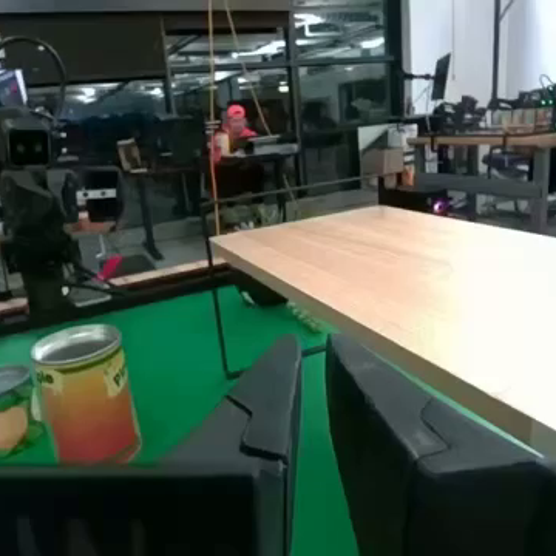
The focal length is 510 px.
the can at (79, 355) offset left or right of the gripper - 6.3 inches to the left.
TCP approach distance the can at (79, 355) - 9.5 inches.
